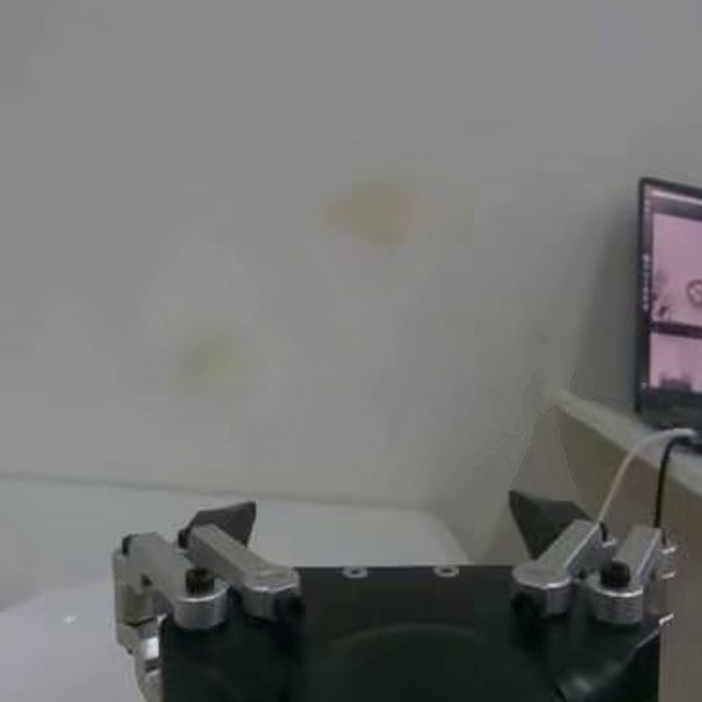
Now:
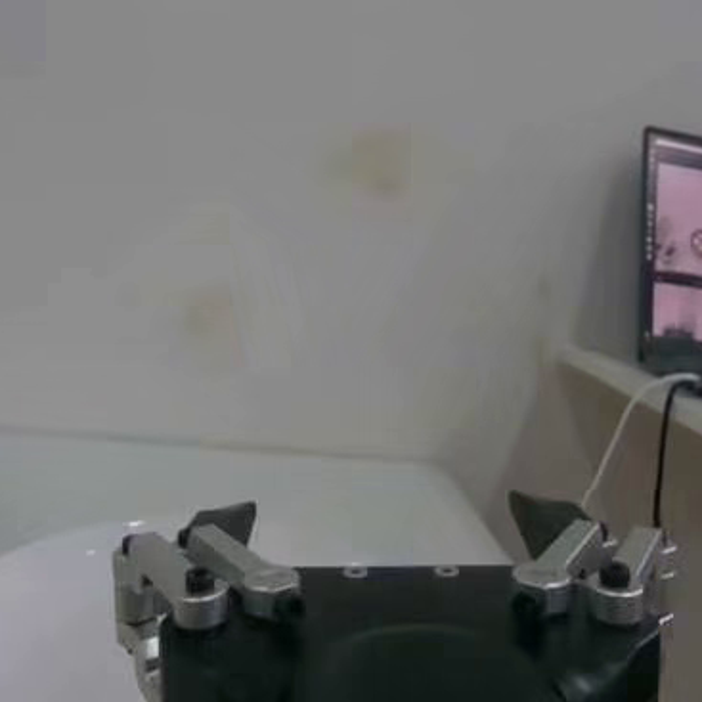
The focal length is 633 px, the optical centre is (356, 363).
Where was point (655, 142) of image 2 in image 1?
[650, 193]
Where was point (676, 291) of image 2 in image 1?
[673, 342]
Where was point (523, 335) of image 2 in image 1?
[520, 382]
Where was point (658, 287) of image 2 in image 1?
[655, 338]
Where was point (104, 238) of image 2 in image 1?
[102, 285]
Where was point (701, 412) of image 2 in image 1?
[697, 470]
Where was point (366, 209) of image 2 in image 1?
[363, 258]
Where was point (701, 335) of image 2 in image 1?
[698, 386]
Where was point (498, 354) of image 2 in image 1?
[495, 401]
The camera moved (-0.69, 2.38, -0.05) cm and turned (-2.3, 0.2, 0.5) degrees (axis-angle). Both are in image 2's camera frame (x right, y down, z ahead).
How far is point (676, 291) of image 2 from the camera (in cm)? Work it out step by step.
Match in image 1: (673, 342)
Lens distortion: small
With the camera's turn undone = (673, 342) rotated by (2.3, -0.2, -0.5) degrees = (671, 314)
Shift in y = 314 - 291 = 23 px
Pixels from centre = 314 - 363 = -49 px
Depth = (focal length × move down - pixels from centre × move ahead) / shift = (633 × 2.38 - (-49) × (-0.05)) / 23 = (1506.54 - 2.45) / 23 = 1504.09 / 23 = 65.4 cm
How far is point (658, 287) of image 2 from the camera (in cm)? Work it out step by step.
Match in image 1: (655, 338)
Lens distortion: small
With the camera's turn undone = (655, 338) rotated by (2.3, -0.2, -0.5) degrees = (653, 310)
Shift in y = 310 - 287 = 23 px
Pixels from centre = 310 - 363 = -53 px
Depth = (focal length × move down - pixels from centre × move ahead) / shift = (633 × 2.38 - (-53) × (-0.05)) / 23 = (1506.54 - 2.65) / 23 = 1503.89 / 23 = 65.4 cm
